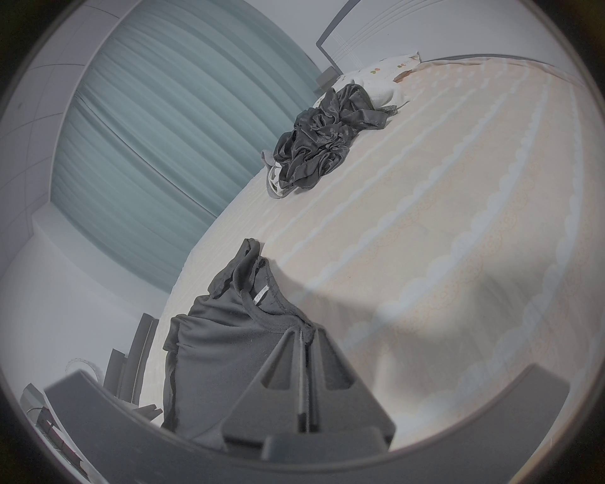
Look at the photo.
For this photo, is the spot at pixel (x=409, y=344) or the spot at pixel (x=342, y=172) closer to the camera?
Options: the spot at pixel (x=409, y=344) | the spot at pixel (x=342, y=172)
Answer:
the spot at pixel (x=409, y=344)
What is the true 3D distance from the spot at pixel (x=268, y=106) to the spot at pixel (x=271, y=185)?
Options: 890 millimeters | 1266 millimeters
Answer:
1266 millimeters
What's the camera's distance to the spot at pixel (x=268, y=106)?
Options: 2419 millimeters | 786 millimeters | 1144 millimeters | 1663 millimeters
Answer:
1144 millimeters
how far away is the spot at pixel (x=387, y=153) from the camera in this shot
Options: 726 millimeters | 412 millimeters | 234 millimeters | 1279 millimeters
Answer:
234 millimeters
Looking at this photo, is the spot at pixel (x=375, y=116) or the spot at pixel (x=271, y=185) farther from where the picture was taken?
Options: the spot at pixel (x=375, y=116) | the spot at pixel (x=271, y=185)
Answer:
the spot at pixel (x=271, y=185)
Distance from the spot at pixel (x=342, y=172) to the spot at pixel (x=409, y=344)?
Options: 151 millimeters | 41 millimeters | 79 millimeters | 288 millimeters
Answer:
288 millimeters
